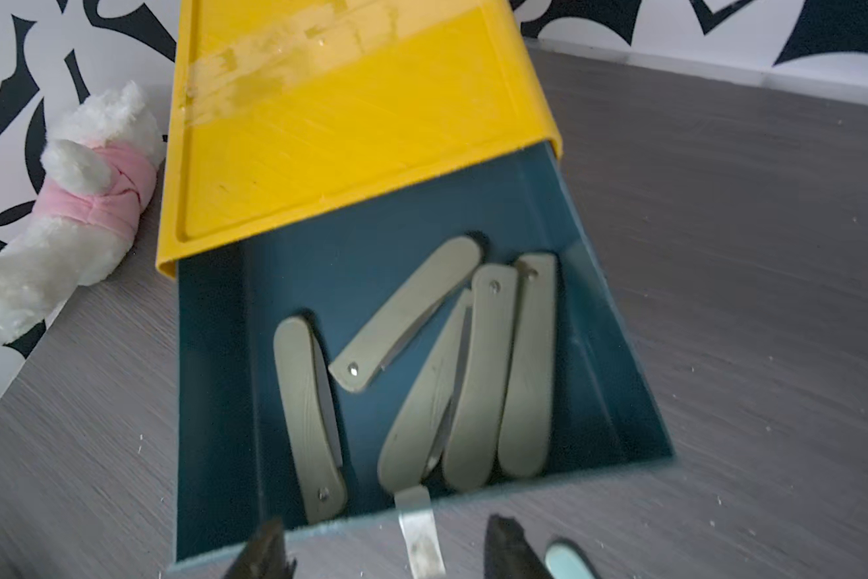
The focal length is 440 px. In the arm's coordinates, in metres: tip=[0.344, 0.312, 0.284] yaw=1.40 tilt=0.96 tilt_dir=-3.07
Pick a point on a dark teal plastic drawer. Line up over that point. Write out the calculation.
Dark teal plastic drawer: at (225, 366)
Where the gripper would land: (515, 526)
Offset right in the picture ≈ -0.122 m
Offset up in the picture ≈ 0.068 m
Picture right, in the arm's axes = (cos(yaw), sin(yaw)) = (cos(1.40), sin(1.40)) = (0.170, 0.985)
Picture up, in the arm's axes = (-sin(yaw), cos(yaw)) = (-0.985, 0.170)
Move = offset right · picture right + offset up · picture up = -0.122 · (0.170, 0.985) + 0.068 · (-0.985, 0.170) = (-0.088, -0.109) m
Target = tip + move = (0.344, 0.312) + (-0.088, -0.109) = (0.256, 0.203) m
Length of the move = √((-0.088)² + (-0.109)²) = 0.140 m
Lined up already (within 0.02 m)? 0.140 ≥ 0.02, so no
